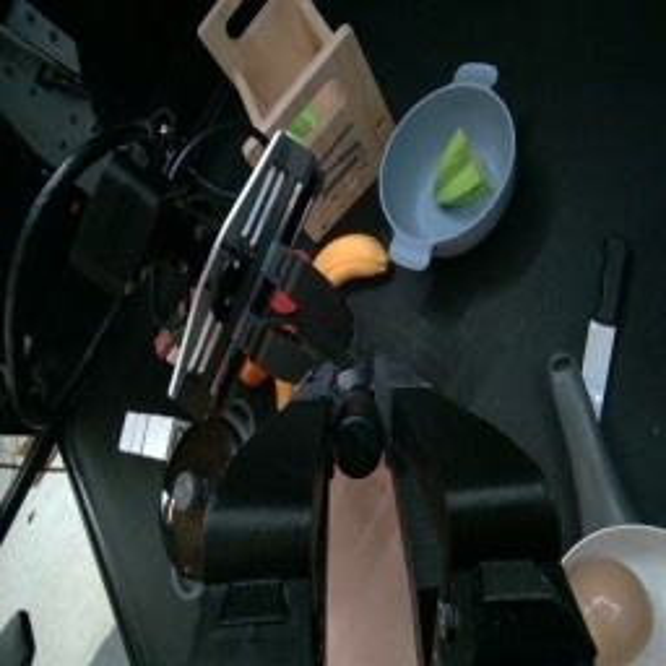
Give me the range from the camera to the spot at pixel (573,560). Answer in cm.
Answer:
About 27.1 cm.
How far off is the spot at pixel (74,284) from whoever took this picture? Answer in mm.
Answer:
Maybe 796 mm.
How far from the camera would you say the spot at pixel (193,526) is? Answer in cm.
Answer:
39.2 cm.
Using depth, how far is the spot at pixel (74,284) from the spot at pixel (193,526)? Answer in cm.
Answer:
It's about 59.1 cm.
